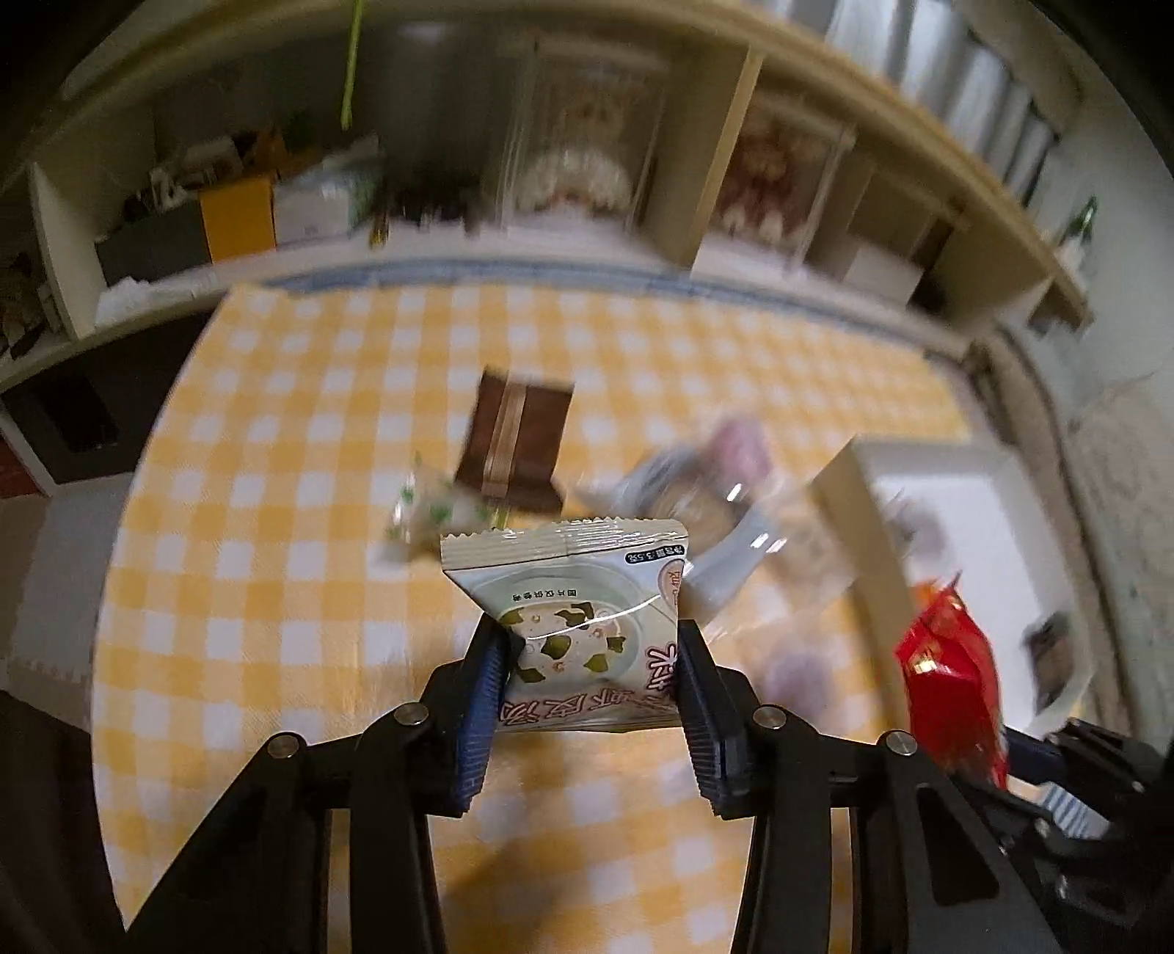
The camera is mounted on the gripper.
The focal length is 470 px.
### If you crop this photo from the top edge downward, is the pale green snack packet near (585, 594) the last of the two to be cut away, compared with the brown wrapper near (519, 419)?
yes

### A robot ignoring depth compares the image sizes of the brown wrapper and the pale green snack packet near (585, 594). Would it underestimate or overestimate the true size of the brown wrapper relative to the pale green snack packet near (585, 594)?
underestimate

